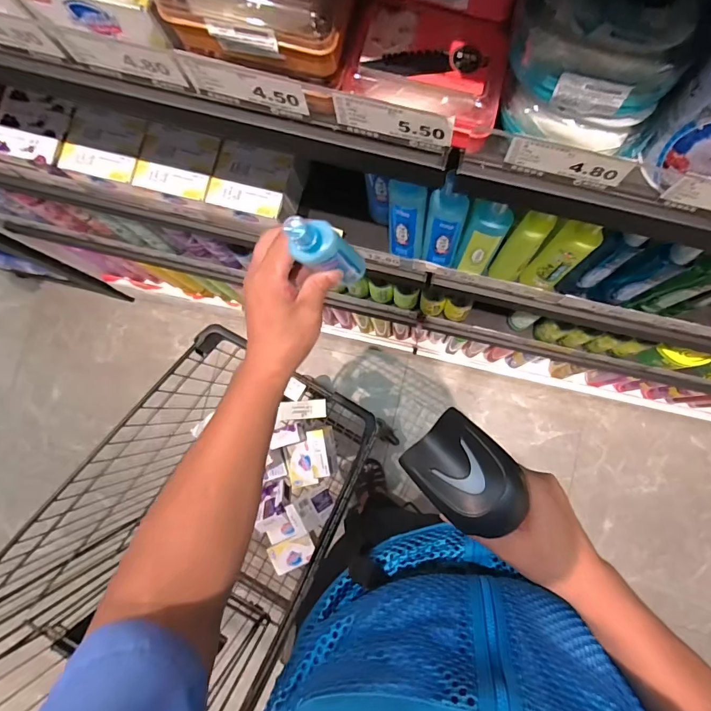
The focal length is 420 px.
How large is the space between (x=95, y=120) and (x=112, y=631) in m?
0.608

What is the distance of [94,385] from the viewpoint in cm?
140.3

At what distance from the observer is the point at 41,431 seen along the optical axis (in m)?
1.398

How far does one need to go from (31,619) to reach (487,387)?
1.128m

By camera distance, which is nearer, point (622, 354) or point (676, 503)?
point (622, 354)

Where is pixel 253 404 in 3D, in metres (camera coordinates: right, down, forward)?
(-0.087, 0.047, 0.393)

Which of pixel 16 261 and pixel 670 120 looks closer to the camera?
pixel 670 120

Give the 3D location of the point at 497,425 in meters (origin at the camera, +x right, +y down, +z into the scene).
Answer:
(0.454, 0.223, 1.252)

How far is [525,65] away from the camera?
285 millimetres

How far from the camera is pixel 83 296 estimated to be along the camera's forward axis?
1.419 meters

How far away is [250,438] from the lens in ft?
1.286

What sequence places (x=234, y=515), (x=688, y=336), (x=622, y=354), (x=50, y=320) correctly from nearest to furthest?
1. (x=234, y=515)
2. (x=688, y=336)
3. (x=622, y=354)
4. (x=50, y=320)

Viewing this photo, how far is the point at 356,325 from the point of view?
1206 millimetres

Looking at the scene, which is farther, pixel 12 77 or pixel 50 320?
pixel 50 320

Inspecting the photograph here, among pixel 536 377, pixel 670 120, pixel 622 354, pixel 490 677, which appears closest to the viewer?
pixel 490 677

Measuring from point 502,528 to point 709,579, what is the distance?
4.390 feet

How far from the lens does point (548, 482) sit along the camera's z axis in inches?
12.74

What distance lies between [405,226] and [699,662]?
50.4 centimetres

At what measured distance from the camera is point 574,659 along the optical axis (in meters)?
0.269

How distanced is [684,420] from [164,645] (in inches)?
57.35

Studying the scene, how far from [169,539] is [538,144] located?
41.4 cm

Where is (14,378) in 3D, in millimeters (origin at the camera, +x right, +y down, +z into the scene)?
(-985, 80, 1387)

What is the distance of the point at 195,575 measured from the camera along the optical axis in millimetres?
345
